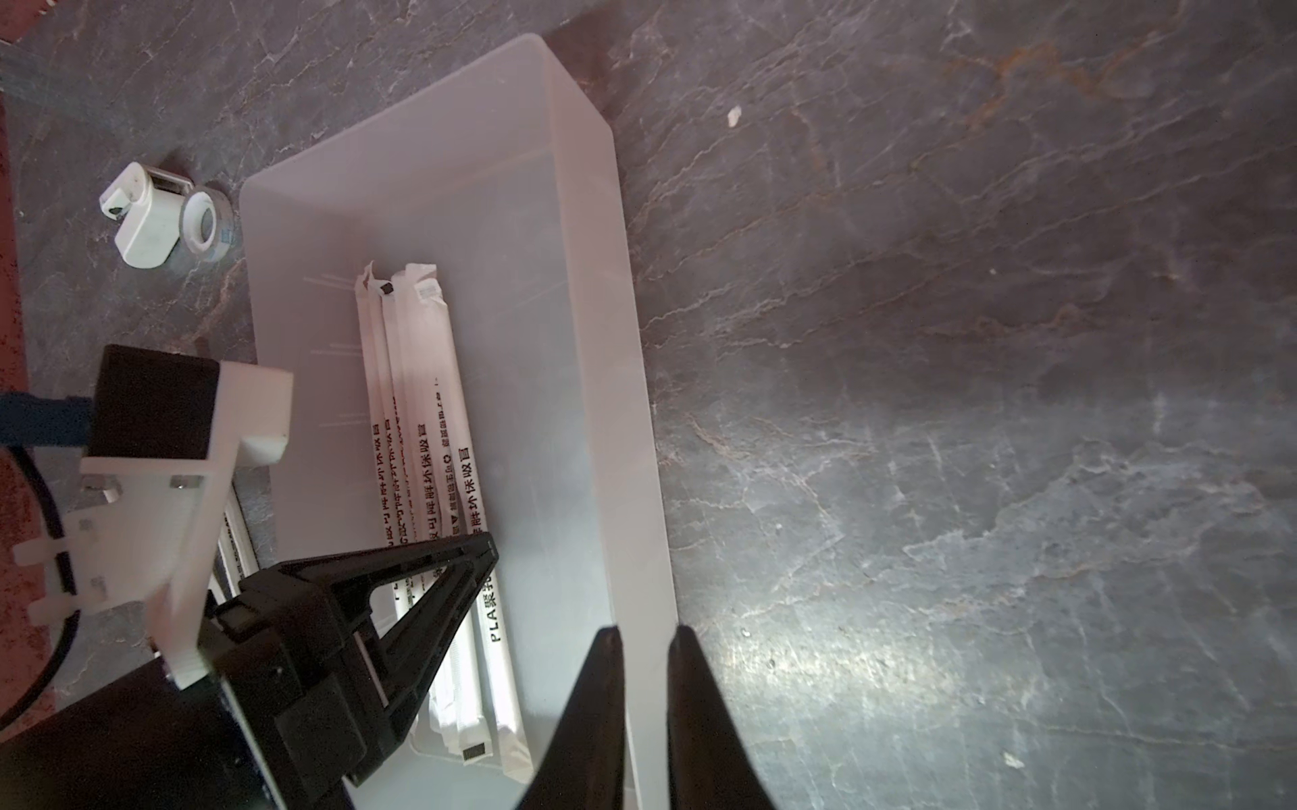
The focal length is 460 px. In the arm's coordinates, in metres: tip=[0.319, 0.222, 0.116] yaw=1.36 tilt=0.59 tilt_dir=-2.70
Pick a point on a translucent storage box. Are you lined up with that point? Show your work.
Translucent storage box: at (470, 181)
Where the gripper would land: (737, 526)
Offset right in the image ≈ -0.137 m
Offset up in the image ≈ 0.155 m
Image right, in the arm's axes = (cos(yaw), sin(yaw)) = (cos(1.36), sin(1.36)) = (0.209, 0.978)
Image up, in the arm's axes = (-sin(yaw), cos(yaw)) = (-0.978, 0.209)
Move = offset right × image right + offset up × image up = -0.137 × (0.209, 0.978) + 0.155 × (-0.978, 0.209) = (-0.180, -0.102) m
Target = tip + move = (0.319, 0.222) + (-0.180, -0.102) = (0.139, 0.120) m
Distance to move = √((-0.180)² + (-0.102)²) = 0.207 m
Lined up (within 0.02 m)? 0.207 ≥ 0.02, so no
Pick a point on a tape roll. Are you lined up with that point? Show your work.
Tape roll: at (205, 212)
Where the gripper would land: (737, 526)
Offset right in the image ≈ -0.377 m
Offset up in the image ≈ 0.172 m
Image right, in the arm's axes = (cos(yaw), sin(yaw)) = (cos(1.36), sin(1.36)) = (0.209, 0.978)
Image up, in the arm's axes = (-sin(yaw), cos(yaw)) = (-0.978, 0.209)
Move = offset right × image right + offset up × image up = -0.377 × (0.209, 0.978) + 0.172 × (-0.978, 0.209) = (-0.247, -0.333) m
Target = tip + move = (0.319, 0.222) + (-0.247, -0.333) = (0.072, -0.111) m
Distance to move = √((-0.247)² + (-0.333)²) = 0.415 m
Lined up (within 0.02 m)? 0.415 ≥ 0.02, so no
